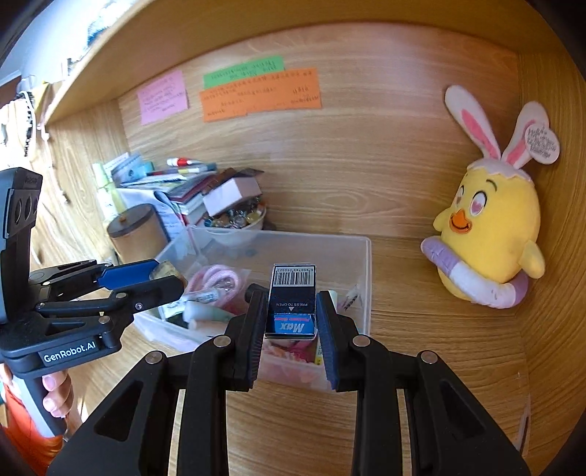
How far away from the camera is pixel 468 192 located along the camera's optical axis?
195 mm

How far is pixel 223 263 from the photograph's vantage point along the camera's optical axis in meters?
0.35

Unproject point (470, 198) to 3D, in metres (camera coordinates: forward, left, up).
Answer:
(0.192, -0.205, 0.050)

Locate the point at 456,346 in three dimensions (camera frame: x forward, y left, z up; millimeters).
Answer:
(185, -191, -119)

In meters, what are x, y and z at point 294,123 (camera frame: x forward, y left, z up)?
(0.307, -0.009, 0.179)

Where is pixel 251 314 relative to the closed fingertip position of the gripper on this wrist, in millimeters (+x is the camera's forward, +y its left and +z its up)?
(-32, 18, 4)

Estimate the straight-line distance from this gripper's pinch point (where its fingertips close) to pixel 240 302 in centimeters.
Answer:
14.4

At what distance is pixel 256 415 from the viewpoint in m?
0.17

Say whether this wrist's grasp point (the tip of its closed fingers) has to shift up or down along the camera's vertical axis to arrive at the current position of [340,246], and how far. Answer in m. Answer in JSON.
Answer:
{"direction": "up", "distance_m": 0.032}

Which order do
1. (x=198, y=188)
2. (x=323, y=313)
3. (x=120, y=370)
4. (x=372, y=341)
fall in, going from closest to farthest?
(x=372, y=341)
(x=323, y=313)
(x=120, y=370)
(x=198, y=188)

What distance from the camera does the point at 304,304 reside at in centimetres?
12.1

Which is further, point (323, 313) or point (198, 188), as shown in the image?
point (198, 188)

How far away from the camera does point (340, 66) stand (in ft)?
0.77

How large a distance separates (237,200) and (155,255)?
0.525 ft

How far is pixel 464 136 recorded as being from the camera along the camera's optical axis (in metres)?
0.22

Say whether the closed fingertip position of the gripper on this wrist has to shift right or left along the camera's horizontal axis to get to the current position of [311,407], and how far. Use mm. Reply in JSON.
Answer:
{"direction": "right", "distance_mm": 20}

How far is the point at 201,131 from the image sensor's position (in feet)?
1.18

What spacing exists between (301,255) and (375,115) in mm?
221

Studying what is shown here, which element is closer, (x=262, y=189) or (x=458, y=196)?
(x=458, y=196)

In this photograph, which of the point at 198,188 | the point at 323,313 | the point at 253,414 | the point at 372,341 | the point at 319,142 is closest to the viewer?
the point at 372,341

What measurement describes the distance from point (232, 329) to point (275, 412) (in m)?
0.15

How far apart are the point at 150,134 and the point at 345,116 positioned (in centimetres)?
40.7

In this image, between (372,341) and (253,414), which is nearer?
(372,341)

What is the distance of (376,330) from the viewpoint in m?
0.23

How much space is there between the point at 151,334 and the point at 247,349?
9.50 inches

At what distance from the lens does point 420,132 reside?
0.25 meters
